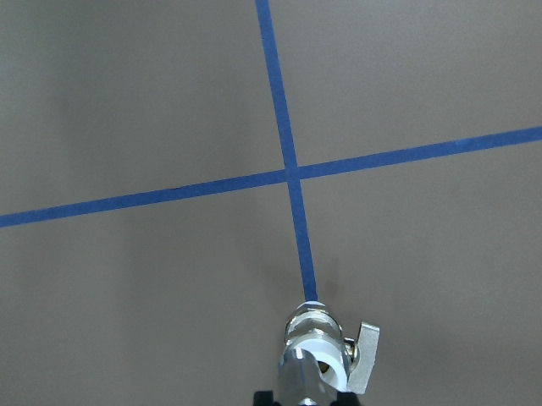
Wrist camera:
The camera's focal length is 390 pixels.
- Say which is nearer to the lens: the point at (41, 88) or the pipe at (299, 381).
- The pipe at (299, 381)
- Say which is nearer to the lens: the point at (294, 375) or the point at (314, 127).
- The point at (294, 375)
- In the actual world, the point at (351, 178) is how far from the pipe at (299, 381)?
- 17.2 cm
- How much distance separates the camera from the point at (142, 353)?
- 32.5 cm
